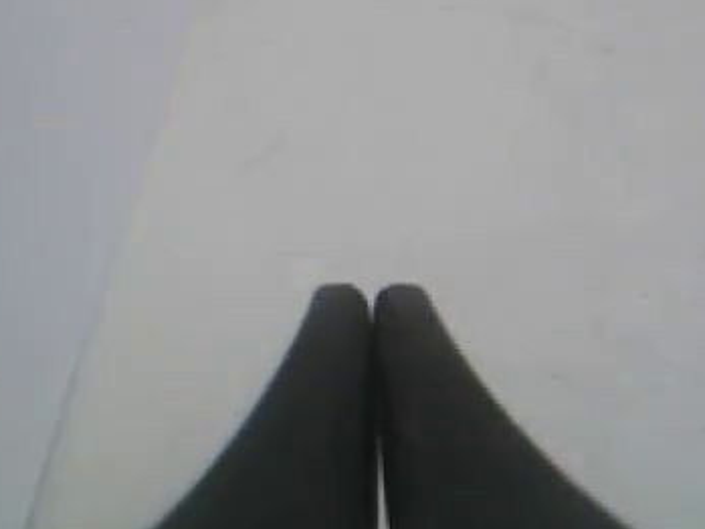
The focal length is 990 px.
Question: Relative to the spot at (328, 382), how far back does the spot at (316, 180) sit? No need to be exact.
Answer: I'd say 137 mm.

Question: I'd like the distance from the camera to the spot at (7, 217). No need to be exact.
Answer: The camera is 244 mm from the spot at (7, 217).

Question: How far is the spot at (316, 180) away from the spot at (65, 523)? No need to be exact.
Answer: I get 112 mm.

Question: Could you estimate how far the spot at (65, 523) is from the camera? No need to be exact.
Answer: 266 mm from the camera.

